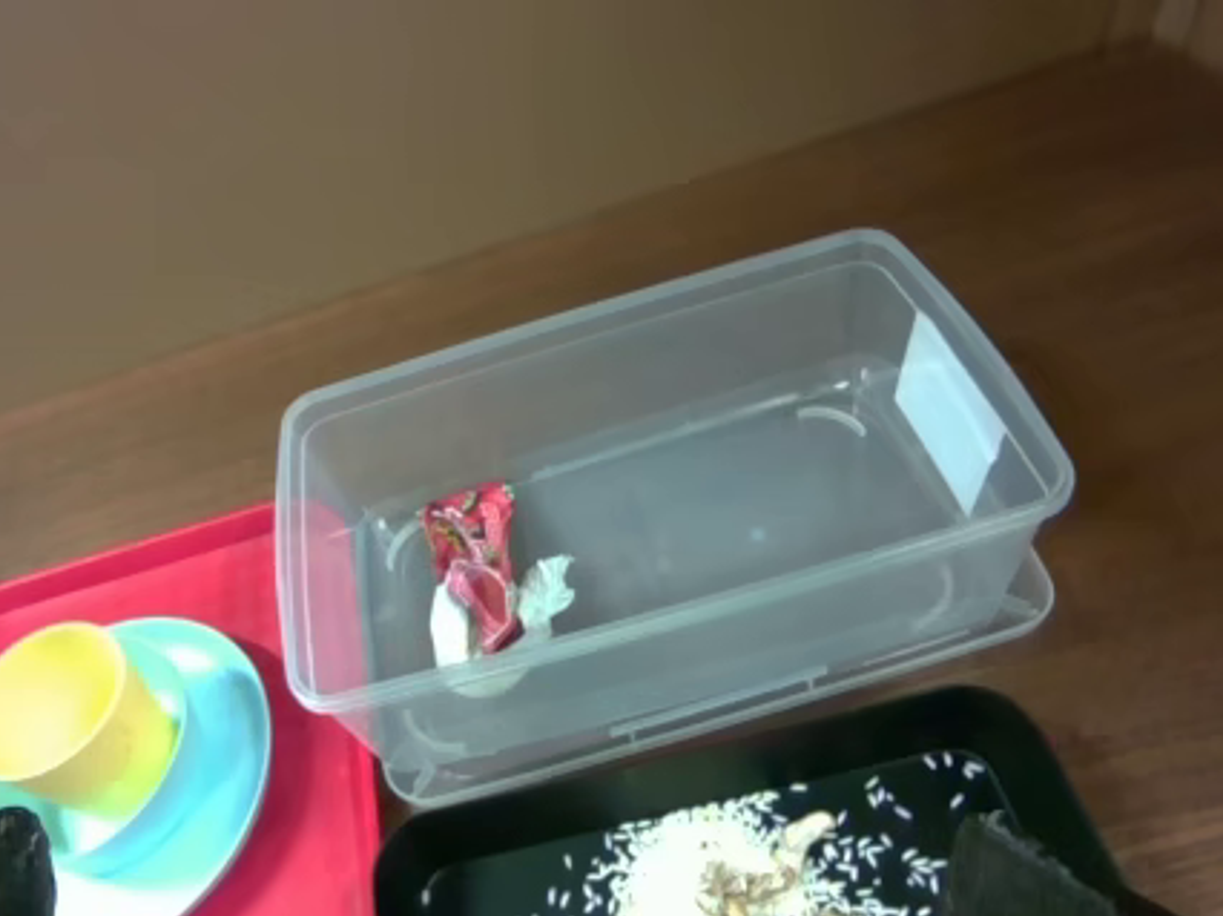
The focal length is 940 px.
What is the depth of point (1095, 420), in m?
0.479
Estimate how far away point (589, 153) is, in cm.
65.0
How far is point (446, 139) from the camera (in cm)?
62.1
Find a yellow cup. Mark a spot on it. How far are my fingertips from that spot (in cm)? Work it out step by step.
Where the fingertips would meet: pixel (494, 855), depth ≈ 9.5 cm
Yellow cup: pixel (67, 727), depth ≈ 41.0 cm
Forward = object depth - fingertip depth = 41.0 - 9.5 = 31.5 cm
Right of the fingertips ≈ -19.0 cm
Down from the fingertips ≈ 6.0 cm
Straight-line distance = √(forward² + right² + down²) = √(31.5² + (-19.0)² + 6.0²) = 37.3 cm
